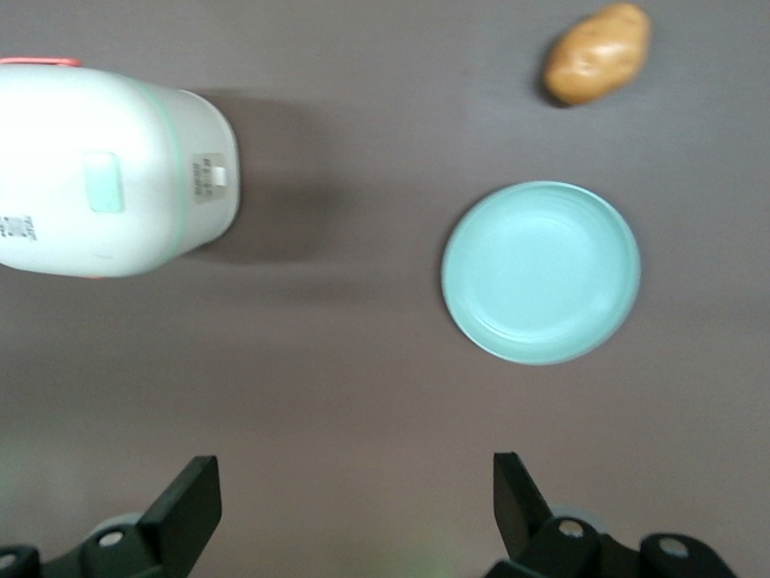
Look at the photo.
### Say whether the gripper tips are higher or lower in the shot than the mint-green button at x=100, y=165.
The gripper tips are lower in the shot.

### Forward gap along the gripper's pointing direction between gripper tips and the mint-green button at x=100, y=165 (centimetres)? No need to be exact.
The mint-green button at x=100, y=165 is 20 cm ahead.

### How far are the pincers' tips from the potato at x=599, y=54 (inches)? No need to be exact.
The potato at x=599, y=54 is 16 in away.

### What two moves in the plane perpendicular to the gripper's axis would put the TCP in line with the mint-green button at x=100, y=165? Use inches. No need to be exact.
The gripper should go 8 in left and 5 in up.

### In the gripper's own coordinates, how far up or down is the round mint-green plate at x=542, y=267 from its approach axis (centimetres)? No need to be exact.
Shift 3 cm up.

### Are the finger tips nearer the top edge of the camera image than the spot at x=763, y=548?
Yes.

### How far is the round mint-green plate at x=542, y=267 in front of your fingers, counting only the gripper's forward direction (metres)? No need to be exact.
Around 0.35 m to go.

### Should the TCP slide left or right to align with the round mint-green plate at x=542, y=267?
The round mint-green plate at x=542, y=267? right.

